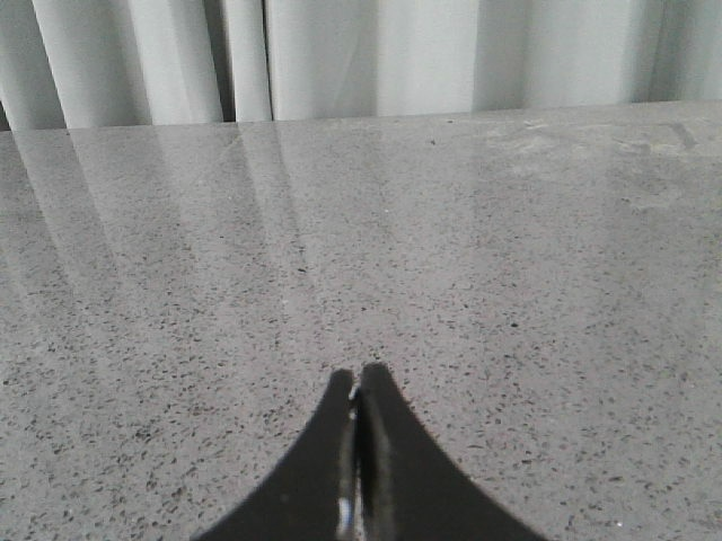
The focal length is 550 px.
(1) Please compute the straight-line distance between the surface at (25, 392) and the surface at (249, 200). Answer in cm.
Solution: About 22.3 cm, straight-line.
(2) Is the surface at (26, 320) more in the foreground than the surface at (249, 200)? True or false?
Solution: true
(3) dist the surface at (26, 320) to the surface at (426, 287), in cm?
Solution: ~21.4 cm
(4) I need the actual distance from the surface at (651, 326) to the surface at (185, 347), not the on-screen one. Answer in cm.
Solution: It comes to 21.8 cm.
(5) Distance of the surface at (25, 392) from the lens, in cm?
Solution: 24.5 cm from the camera.
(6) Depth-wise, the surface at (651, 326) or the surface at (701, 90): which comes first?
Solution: It's the surface at (651, 326).
